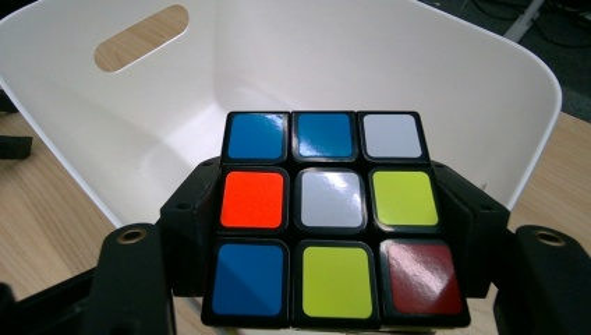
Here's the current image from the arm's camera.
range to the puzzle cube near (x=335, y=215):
0.075 metres
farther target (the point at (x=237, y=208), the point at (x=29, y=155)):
the point at (x=29, y=155)
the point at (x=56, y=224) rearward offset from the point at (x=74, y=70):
0.055 metres
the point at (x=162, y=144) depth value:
0.297 metres
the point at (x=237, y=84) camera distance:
0.325 metres
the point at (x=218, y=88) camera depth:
0.319 metres
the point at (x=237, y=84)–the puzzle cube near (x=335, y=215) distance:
0.279 metres
